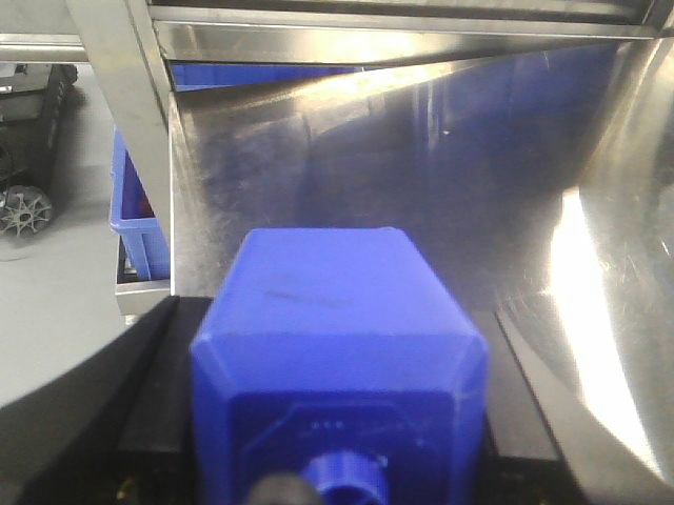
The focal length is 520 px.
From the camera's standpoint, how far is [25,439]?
6.3 cm

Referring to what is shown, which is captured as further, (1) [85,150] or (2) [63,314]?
(1) [85,150]

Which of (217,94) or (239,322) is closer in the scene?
(239,322)

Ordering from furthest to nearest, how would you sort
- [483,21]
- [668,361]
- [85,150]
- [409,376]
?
[85,150] → [483,21] → [668,361] → [409,376]

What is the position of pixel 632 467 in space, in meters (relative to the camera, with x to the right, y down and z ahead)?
(0.039, 0.030, 0.066)

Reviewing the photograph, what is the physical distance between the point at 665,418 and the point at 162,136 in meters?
0.50

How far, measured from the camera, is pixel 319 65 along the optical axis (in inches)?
21.59

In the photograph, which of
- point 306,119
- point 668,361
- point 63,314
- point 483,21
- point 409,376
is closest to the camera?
point 409,376

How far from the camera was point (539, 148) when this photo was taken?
48.4 cm

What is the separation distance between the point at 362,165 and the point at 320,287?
0.38 metres

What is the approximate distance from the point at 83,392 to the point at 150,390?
0.01m

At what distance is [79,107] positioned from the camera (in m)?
1.71

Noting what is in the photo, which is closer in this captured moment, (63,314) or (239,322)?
(239,322)

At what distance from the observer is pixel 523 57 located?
578 millimetres

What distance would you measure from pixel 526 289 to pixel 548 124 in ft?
0.66

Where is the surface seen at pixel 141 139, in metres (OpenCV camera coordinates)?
(-0.194, -0.095, 0.557)

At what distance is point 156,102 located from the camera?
1.716 feet

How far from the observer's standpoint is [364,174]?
18.06 inches

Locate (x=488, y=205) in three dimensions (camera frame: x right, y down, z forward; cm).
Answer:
(13.8, -1.9, 43.8)

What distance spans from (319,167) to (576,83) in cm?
30.0

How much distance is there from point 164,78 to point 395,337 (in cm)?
48.8

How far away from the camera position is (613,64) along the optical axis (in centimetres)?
57.4

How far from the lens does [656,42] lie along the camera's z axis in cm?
60.2
